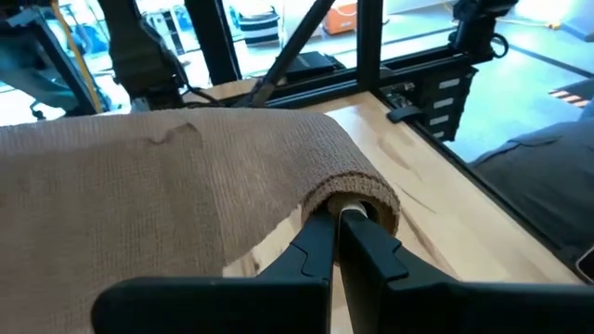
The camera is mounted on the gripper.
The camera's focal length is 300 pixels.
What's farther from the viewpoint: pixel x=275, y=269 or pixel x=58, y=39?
pixel x=58, y=39
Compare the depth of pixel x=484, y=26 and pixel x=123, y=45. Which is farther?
pixel x=484, y=26
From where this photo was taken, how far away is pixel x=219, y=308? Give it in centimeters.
3.5 centimeters
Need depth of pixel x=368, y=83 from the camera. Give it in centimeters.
56.1 centimeters
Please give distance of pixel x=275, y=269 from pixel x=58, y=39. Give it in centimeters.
223.4 centimeters
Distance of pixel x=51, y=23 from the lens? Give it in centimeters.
161.7 centimeters
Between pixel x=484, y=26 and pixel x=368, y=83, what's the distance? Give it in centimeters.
24.8 centimeters
